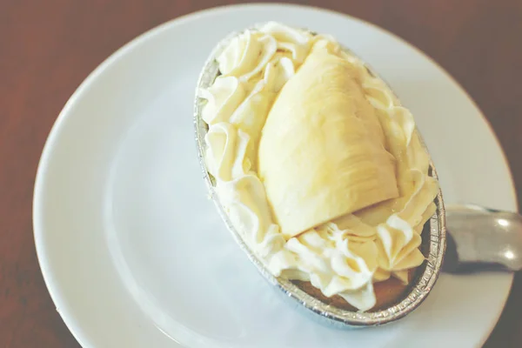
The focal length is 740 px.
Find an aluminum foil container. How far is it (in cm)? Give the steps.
Position in the image: (285, 284)
Edges: (194, 110), (411, 311)
Size in pixels = sqrt((411 - 194)^2 + (311 - 110)^2) = 296 px
True size ≈ 9.4 cm
Depth = focal length * true size / size in pixels = 740 * 9.4 / 296 = 23.5 cm
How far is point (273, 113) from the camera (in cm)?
25.6
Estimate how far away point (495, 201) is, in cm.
29.1
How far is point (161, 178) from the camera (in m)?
0.29
